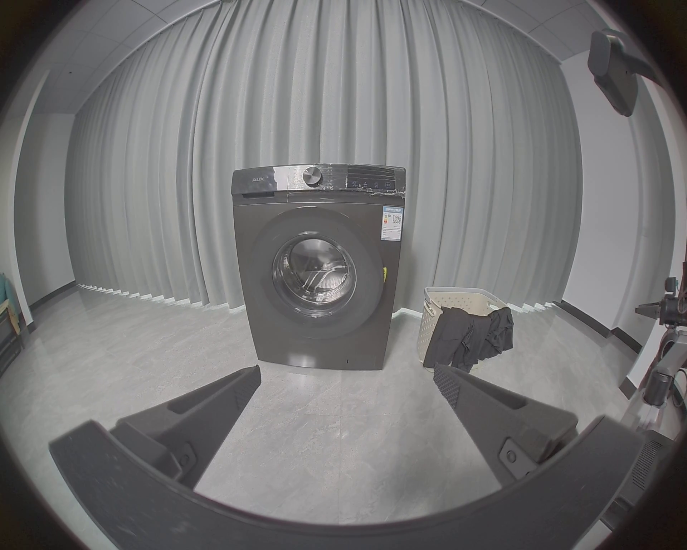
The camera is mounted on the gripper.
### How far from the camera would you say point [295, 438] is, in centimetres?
48.8

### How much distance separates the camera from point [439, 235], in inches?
43.1

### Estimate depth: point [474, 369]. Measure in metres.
0.757

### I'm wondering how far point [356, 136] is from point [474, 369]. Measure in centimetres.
144.8

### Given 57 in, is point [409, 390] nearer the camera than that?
yes

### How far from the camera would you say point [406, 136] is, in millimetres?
911

